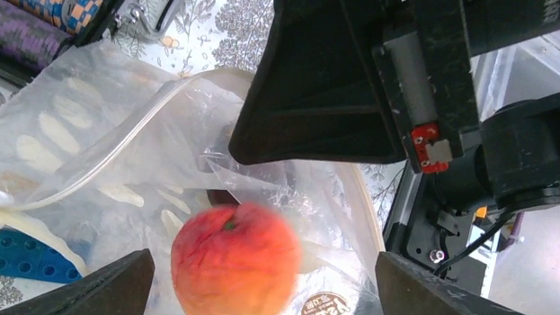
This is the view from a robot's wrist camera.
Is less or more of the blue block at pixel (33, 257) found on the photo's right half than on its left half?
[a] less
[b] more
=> a
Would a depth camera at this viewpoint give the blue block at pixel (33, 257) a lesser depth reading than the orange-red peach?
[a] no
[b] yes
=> a
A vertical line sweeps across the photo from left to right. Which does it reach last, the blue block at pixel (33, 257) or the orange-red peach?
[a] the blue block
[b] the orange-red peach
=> b
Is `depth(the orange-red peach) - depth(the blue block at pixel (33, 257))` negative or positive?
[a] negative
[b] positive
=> a
